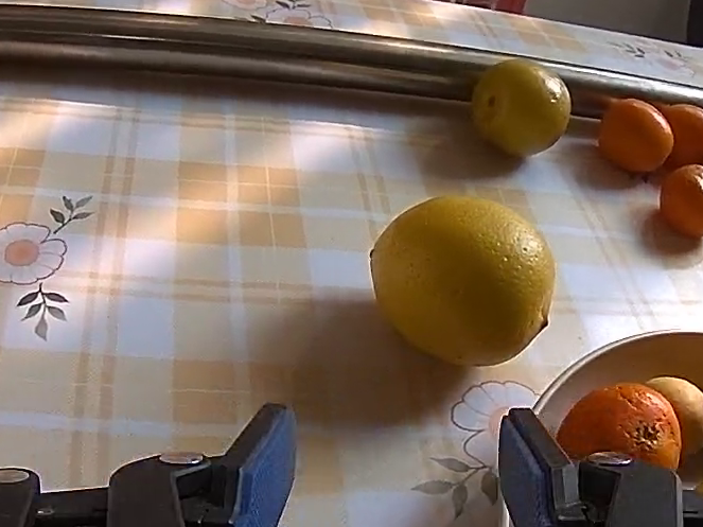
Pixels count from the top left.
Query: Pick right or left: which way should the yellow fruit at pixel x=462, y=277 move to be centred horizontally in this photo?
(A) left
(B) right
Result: (A)
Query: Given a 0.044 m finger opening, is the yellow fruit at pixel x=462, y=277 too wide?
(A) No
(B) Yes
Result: (B)
